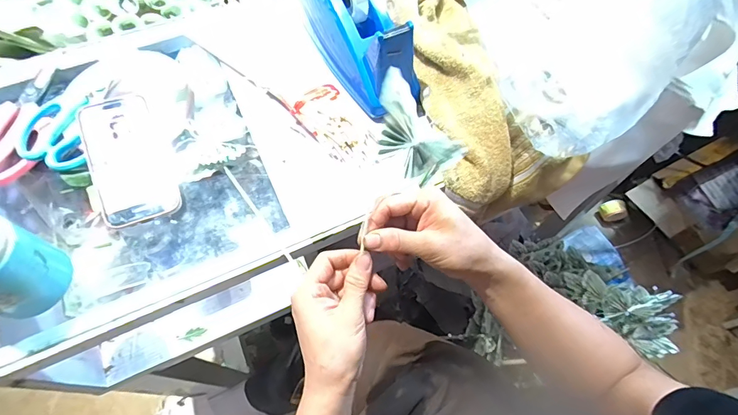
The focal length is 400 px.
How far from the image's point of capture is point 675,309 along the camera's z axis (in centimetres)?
114.6

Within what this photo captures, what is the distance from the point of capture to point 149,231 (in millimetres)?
487

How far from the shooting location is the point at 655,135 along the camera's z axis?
500 mm

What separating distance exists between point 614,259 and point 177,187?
1.214 meters

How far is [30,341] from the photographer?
0.366 m

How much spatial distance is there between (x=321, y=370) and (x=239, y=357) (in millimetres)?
790

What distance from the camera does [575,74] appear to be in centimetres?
51.9

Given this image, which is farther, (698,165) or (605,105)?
(698,165)

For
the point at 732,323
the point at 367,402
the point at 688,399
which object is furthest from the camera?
the point at 732,323

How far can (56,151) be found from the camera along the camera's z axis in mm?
432

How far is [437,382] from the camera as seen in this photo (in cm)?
52.1

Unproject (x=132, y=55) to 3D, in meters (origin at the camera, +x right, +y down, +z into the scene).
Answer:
(-0.309, -0.198, 0.518)

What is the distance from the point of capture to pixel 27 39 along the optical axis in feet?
2.184

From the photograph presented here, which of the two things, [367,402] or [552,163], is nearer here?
[552,163]

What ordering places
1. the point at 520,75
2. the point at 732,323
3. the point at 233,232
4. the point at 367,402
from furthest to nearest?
the point at 732,323
the point at 520,75
the point at 367,402
the point at 233,232

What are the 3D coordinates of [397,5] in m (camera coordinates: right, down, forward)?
(0.036, -0.255, 0.503)

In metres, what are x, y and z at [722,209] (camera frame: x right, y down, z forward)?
(0.952, 0.006, 1.072)

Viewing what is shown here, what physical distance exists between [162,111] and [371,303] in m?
0.320

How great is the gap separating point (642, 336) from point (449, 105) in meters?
0.585

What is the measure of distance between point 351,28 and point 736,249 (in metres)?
1.201

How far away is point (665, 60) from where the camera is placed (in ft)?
1.264

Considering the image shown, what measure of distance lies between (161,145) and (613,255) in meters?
1.230
